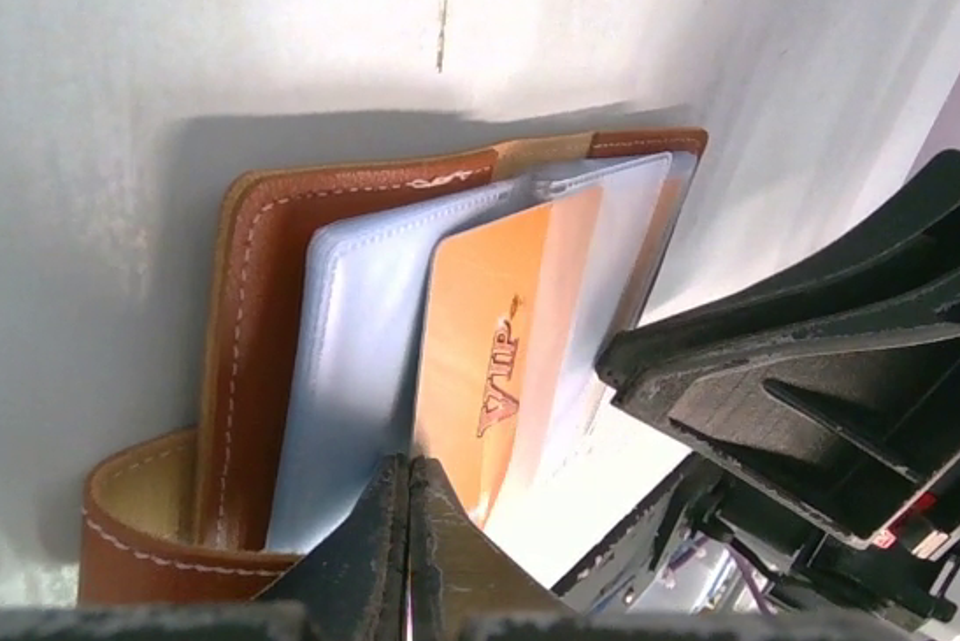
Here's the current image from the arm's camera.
### In this picture, the tan-orange credit card is left of the gripper or right?
right

### What distance separates the tan-orange credit card from the camera?
5.5 in

